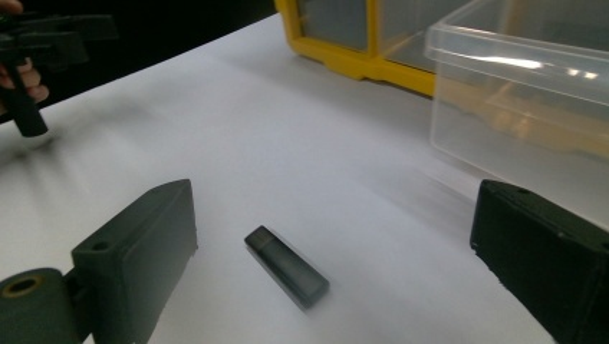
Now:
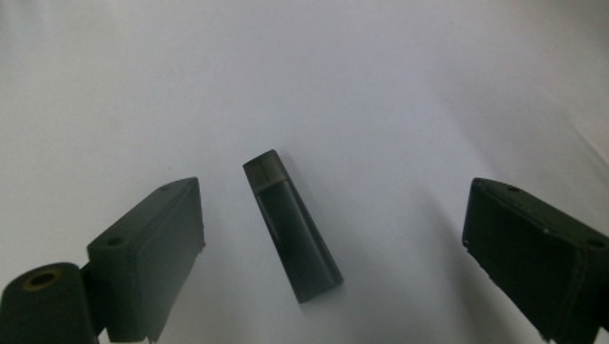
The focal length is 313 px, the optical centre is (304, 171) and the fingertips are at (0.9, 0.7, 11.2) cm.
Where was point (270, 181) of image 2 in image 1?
[264, 242]
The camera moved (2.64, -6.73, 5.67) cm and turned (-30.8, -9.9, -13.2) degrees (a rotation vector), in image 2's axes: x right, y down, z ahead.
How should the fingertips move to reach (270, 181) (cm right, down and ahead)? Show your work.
In image 1: (264, 242)
Lens distortion: small
Corrected for the turn = (264, 242) rotated by (30.8, 9.9, 13.2) degrees = (323, 65)
Shift in y = 65 − 181 = -116 px
Pixels from centre = 65 − 171 = -106 px
Depth = (focal length × move down − pixels from centre × move ahead) / shift = (313 × (-6.73) − (-106) × 5.67) / (-116) = (-2106.49 − (-601.02)) / (-116) = -1505.47 / (-116) = 13.0 cm
Right of the camera = (x − centre x) × depth / focal length = (270 − 304) × 13.0 / 313 = -1.4 cm
Down from the camera = (y − centre y) × depth / focal length = (181 − 171) × 13.0 / 313 = 0.4 cm
Offset = (right, down, depth) − fingertips = (-1.4, 0.4, 13.0) − (0.9, 0.7, 11.2) = (-2.3, -0.3, 1.8) cm
Between the fingers? no
